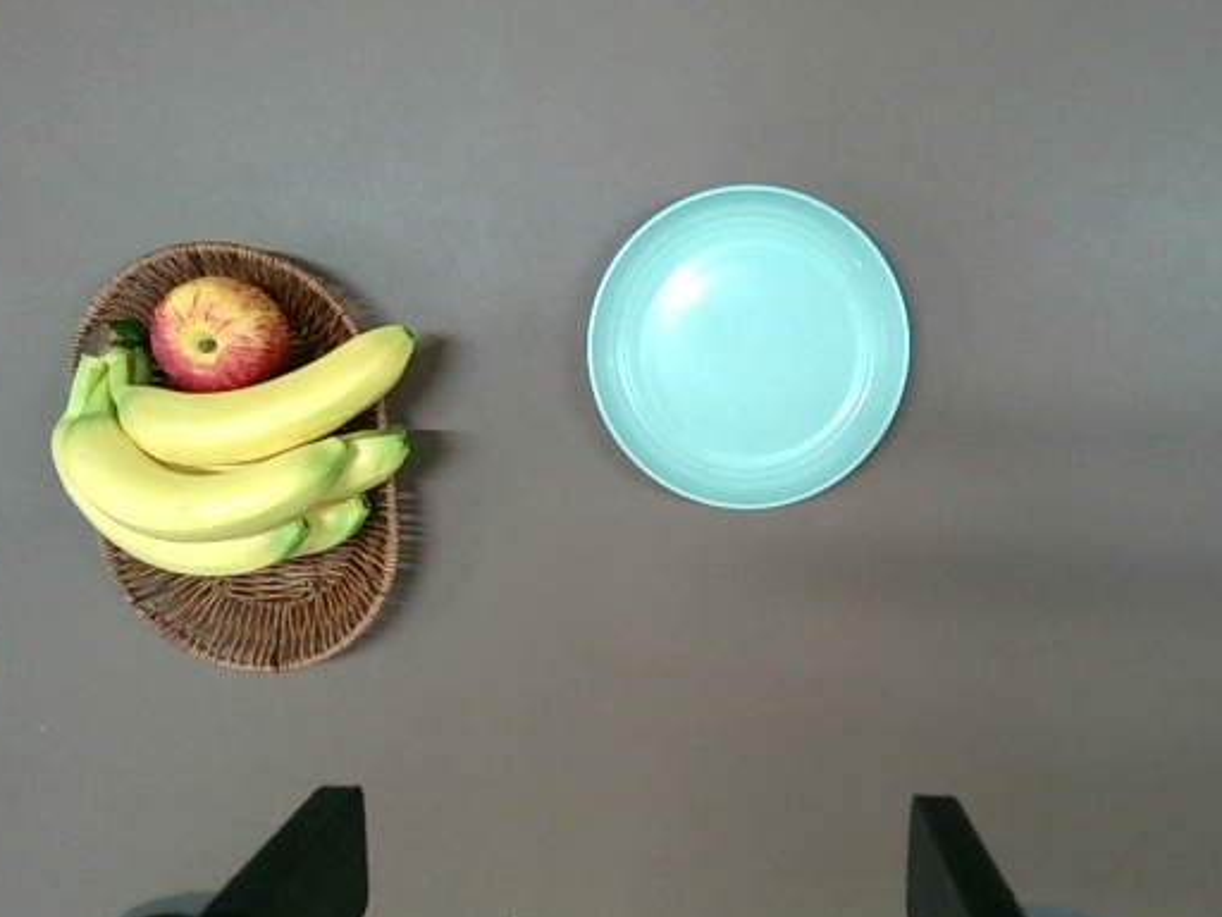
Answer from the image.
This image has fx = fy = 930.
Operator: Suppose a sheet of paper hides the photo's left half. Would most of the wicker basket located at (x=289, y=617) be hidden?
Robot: yes
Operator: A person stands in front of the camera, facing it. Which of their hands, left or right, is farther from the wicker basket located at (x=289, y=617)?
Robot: left
